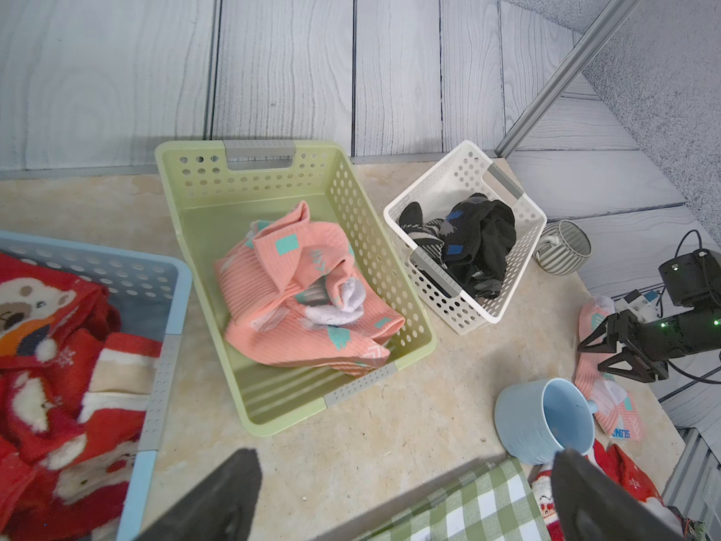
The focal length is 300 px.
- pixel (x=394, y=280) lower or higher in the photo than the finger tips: higher
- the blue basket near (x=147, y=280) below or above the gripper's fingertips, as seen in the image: above
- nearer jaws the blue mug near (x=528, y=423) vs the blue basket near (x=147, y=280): the blue basket
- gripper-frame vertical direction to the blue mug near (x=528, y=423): down
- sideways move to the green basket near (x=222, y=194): 21.8 centimeters to the left
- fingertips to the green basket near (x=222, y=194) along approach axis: 32.4 centimeters
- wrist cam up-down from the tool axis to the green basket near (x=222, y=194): 1.3 centimeters up
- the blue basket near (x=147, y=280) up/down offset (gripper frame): 3.3 centimeters down
